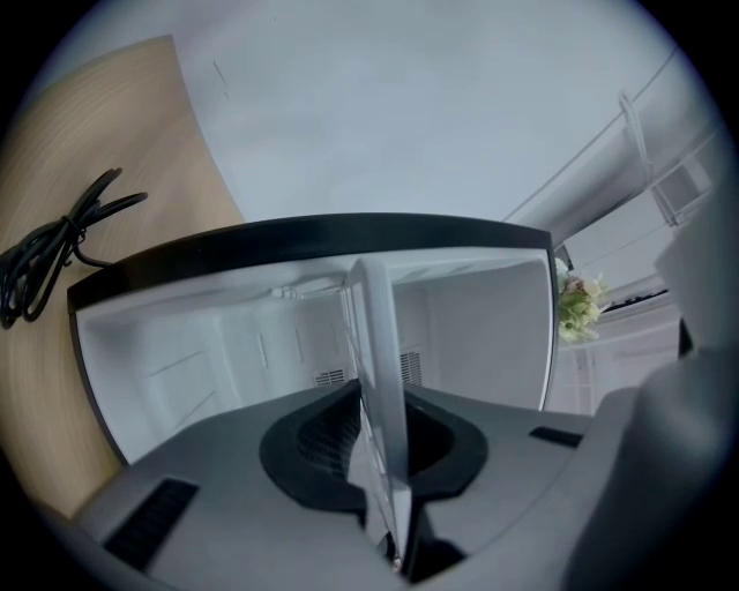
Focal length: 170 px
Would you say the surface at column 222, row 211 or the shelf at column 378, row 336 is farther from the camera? The surface at column 222, row 211.
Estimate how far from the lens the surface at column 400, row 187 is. 589 millimetres.
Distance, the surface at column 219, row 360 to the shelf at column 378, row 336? 251 millimetres.
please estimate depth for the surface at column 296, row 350 230 millimetres.
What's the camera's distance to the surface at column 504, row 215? 846 millimetres.
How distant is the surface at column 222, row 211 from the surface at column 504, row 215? 1341 millimetres.
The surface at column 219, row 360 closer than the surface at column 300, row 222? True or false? False.
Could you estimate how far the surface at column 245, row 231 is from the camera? 61 millimetres.
